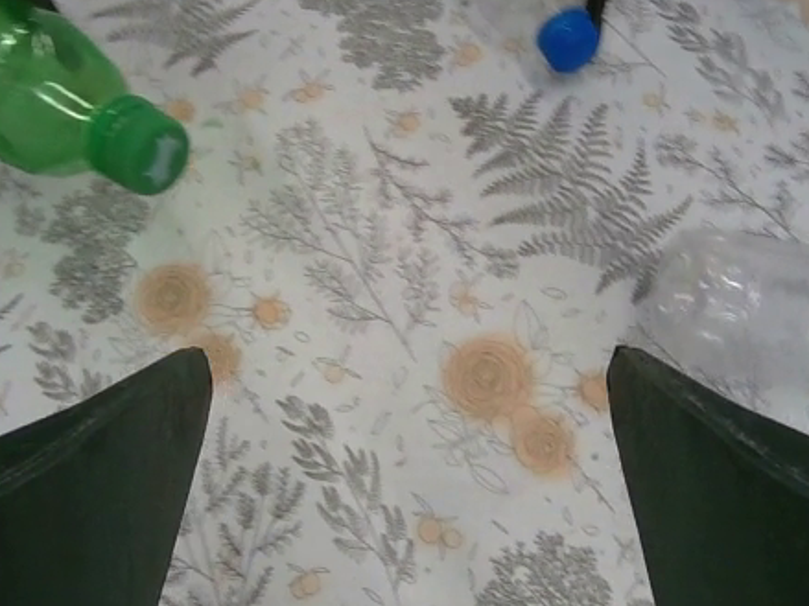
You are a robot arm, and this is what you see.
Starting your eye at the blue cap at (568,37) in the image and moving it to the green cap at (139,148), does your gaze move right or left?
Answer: left
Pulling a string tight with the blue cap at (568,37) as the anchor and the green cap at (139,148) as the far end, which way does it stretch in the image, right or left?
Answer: left
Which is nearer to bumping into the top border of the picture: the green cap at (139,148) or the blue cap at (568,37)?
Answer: the blue cap
